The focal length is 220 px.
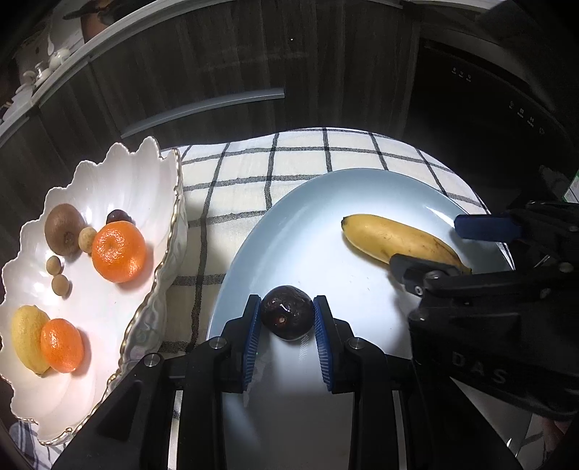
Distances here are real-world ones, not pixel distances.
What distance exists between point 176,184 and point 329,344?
0.426ft

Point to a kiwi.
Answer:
[64, 227]

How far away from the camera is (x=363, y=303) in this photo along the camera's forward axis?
0.134 metres

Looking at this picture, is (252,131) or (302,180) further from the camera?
(252,131)

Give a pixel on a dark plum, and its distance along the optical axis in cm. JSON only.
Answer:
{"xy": [287, 312], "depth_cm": 10.8}

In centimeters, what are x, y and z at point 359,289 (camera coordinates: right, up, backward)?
(4.8, -2.9, -13.9)

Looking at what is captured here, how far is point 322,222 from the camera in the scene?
0.166m

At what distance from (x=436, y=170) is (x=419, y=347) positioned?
0.766 ft

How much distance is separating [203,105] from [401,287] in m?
0.709

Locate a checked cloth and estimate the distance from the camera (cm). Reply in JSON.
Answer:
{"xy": [289, 159], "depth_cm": 22.9}

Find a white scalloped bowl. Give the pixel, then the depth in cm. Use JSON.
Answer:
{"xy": [152, 188], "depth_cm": 17.5}

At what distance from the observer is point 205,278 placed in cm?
15.7

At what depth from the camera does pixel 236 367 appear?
6.8cm

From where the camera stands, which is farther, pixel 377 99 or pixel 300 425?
pixel 377 99

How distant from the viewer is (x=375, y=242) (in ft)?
0.442

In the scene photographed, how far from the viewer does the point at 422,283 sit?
3.63 inches

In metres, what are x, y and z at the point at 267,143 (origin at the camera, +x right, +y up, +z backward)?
(-0.023, 0.125, -0.252)

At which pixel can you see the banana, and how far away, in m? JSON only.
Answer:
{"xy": [394, 238], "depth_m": 0.129}

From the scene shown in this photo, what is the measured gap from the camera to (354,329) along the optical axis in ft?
0.410

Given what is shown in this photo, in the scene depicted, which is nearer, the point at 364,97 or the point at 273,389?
the point at 273,389

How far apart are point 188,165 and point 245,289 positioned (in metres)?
0.198

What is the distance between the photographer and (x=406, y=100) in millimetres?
538

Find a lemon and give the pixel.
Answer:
(25,336)
